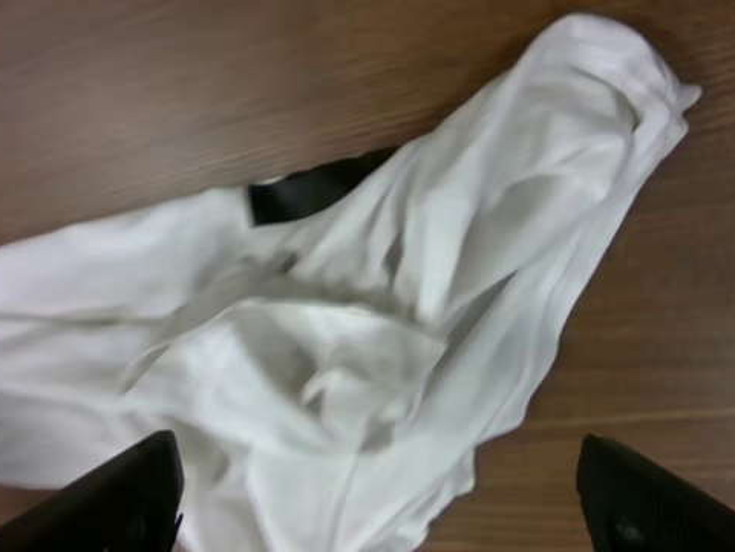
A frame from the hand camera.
(1) Advance the TCP 20 centimetres along its approach direction: would it remain short of the white fabric at (331, 342)?
[1] No
[2] Yes
Solution: 1
(2) Give the lateral move that would center the gripper on the white fabric at (331, 342).
[1] left 2.9 centimetres
[2] right 2.9 centimetres
Solution: 1
